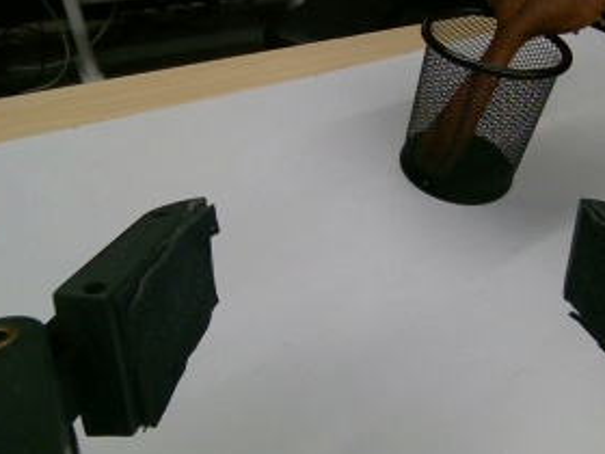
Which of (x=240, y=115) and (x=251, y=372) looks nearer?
(x=251, y=372)

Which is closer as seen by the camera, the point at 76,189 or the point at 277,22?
the point at 76,189

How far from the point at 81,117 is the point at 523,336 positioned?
35.9cm

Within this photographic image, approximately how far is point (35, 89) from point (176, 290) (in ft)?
5.690

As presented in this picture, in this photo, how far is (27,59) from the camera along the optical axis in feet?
5.552

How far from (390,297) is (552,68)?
0.512 ft

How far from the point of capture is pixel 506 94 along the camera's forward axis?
248 mm

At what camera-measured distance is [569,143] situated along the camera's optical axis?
1.191ft

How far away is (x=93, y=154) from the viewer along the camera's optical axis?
33.2cm

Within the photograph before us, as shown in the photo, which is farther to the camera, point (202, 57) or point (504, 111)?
point (202, 57)

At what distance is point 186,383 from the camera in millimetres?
216

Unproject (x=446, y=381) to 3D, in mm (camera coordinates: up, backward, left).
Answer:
(-74, -217, -68)

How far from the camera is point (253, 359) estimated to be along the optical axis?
225 mm

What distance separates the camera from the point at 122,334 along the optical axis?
7.2cm

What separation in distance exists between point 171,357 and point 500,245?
0.244 m

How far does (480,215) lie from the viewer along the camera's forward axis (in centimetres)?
30.0

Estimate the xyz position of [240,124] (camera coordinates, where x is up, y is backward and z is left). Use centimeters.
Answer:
(7.8, -36.4, 4.5)

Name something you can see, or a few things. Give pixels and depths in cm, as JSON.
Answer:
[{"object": "handle", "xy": [465, 107], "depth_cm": 26.2}]
